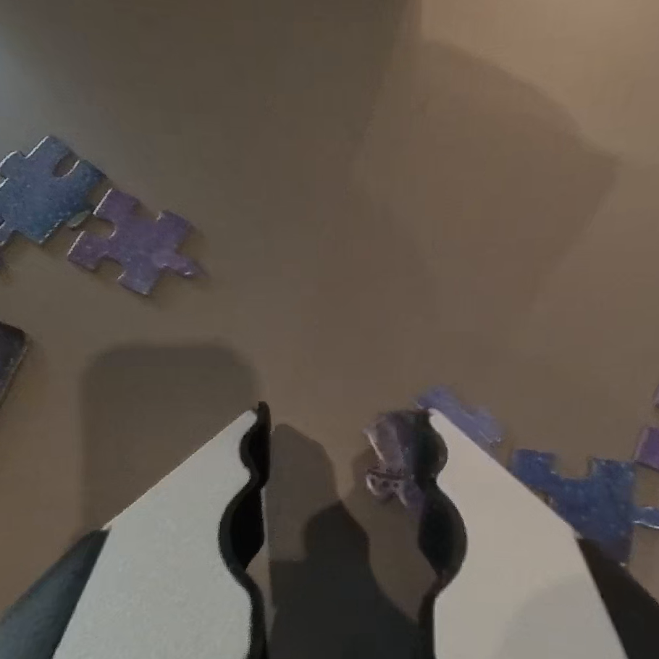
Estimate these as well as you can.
### Estimate, in the real 3D scene, the distance from point <283, 547> to point <273, 653>. Reply in plain English.
Roughly 2.7cm.

### How far into the scene is point <644, 371>, counting from the camera? Reply in plain English.
15.3cm or so.

### depth from camera for point <222, 285>
Reply in plain English.
That's 18.4cm.

### Point <273, 653> or point <382, 53>, farther from camera? Reply in plain English.
It's point <382, 53>.

### between point <176, 153> and point <177, 410> which is further from camera
Reply in plain English.
Looks like point <176, 153>.

